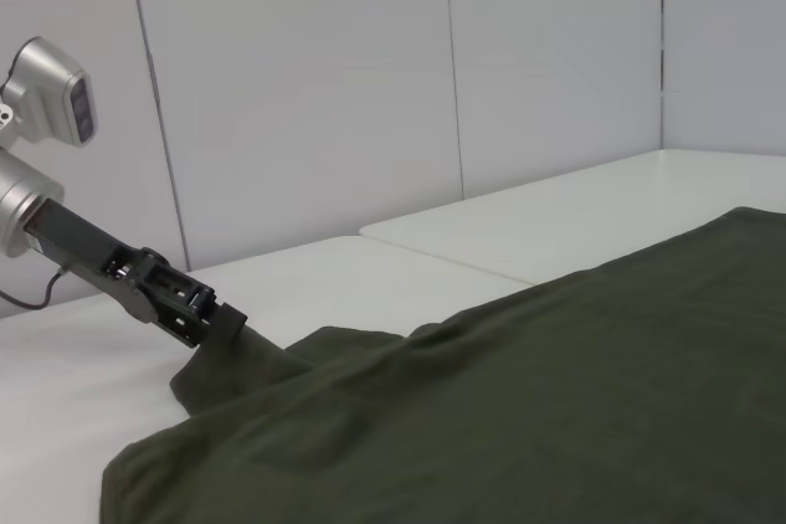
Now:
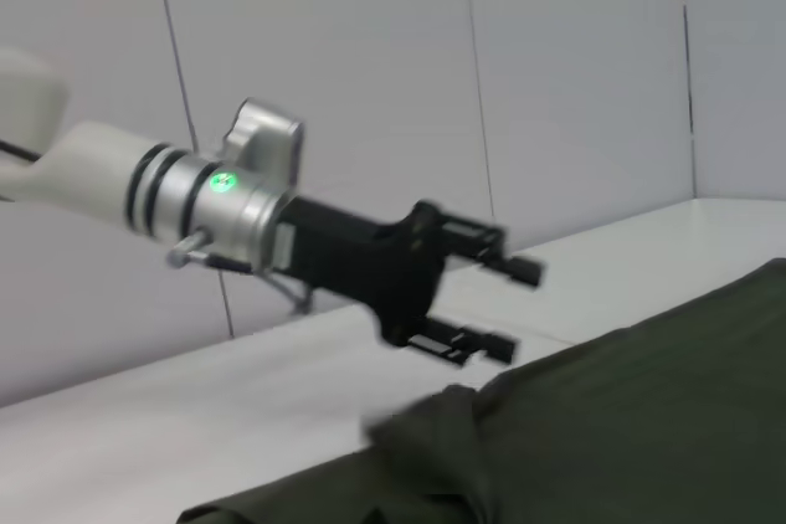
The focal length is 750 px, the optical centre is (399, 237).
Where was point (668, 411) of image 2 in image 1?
[624, 350]
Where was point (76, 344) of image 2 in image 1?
[24, 272]
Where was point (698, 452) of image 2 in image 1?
[652, 390]
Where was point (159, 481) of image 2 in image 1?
[107, 408]
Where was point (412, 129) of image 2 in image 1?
[381, 65]
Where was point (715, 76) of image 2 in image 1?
[689, 24]
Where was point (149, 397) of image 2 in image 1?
[100, 327]
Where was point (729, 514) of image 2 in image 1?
[680, 449]
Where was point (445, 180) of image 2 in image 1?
[412, 119]
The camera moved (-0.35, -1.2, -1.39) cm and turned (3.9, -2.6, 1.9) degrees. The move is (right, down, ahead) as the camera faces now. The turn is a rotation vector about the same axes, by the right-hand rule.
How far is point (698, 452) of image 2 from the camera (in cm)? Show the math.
Same point in image 1: (652, 390)
Lens distortion: small
Corrected for the turn = (652, 390) rotated by (-3.9, 2.6, -1.9) degrees = (701, 438)
Parallax in y = 438 - 452 = -14 px
Pixels from centre = 438 - 237 = 201 px
Depth = (focal length × move down - pixels from centre × move ahead) / parallax = (750 × (-1.2) - 201 × (-1.39)) / (-14) = (-900 - (-279.39)) / (-14) = -620.61 / (-14) = 44.3 cm
